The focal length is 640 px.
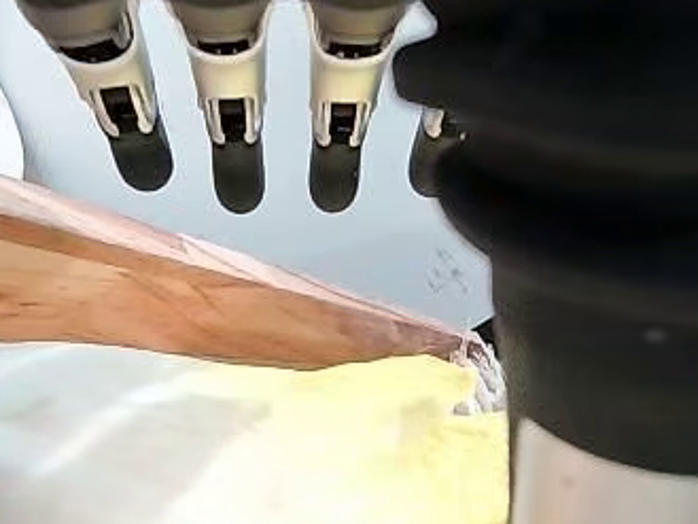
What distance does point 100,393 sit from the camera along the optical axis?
4.96 inches

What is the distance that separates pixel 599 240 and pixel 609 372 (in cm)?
1.3

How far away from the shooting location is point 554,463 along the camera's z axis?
0.072 meters

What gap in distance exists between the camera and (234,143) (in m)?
0.178

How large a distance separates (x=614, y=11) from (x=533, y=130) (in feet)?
0.033

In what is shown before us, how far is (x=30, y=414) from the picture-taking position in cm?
11.2

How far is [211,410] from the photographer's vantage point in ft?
0.475

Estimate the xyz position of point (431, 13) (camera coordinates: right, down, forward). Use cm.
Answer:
(0.8, -2.3, 6.6)

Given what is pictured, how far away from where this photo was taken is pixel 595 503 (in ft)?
0.231

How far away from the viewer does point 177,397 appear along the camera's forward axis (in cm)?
13.8

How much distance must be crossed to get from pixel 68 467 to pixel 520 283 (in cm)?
8.8

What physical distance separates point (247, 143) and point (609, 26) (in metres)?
0.136

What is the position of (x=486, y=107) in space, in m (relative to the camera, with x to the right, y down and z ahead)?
(0.012, -0.013, 0.061)

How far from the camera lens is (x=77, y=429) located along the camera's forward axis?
0.382ft

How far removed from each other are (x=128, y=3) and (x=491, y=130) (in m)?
0.093

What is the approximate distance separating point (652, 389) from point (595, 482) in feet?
0.047

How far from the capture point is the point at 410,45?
68mm

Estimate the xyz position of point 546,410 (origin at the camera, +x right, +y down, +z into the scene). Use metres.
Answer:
(0.021, 0.016, 0.070)
